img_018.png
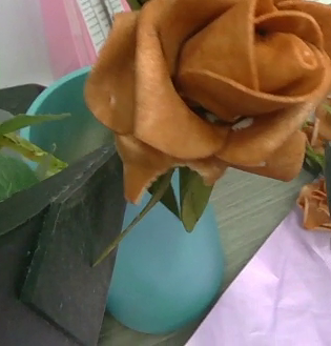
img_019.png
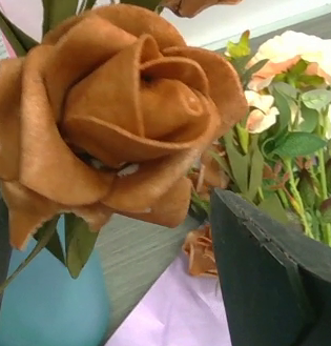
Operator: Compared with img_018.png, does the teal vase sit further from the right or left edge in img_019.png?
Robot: right
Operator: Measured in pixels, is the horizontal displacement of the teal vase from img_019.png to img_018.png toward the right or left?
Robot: right
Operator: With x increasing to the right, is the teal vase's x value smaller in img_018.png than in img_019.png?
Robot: no
